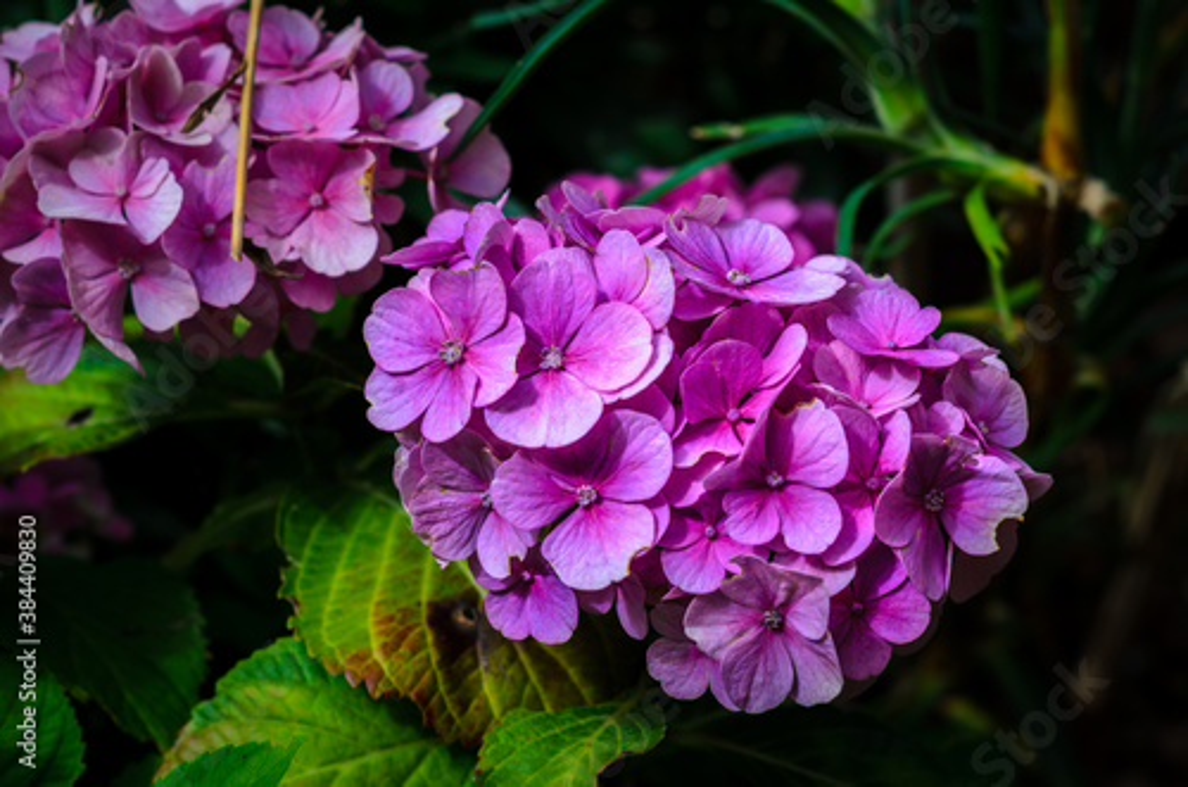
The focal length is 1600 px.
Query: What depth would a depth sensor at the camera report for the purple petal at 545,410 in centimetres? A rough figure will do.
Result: 36
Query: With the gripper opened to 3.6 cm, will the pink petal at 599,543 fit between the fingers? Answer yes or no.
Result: yes
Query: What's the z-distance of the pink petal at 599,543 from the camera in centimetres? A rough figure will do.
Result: 36
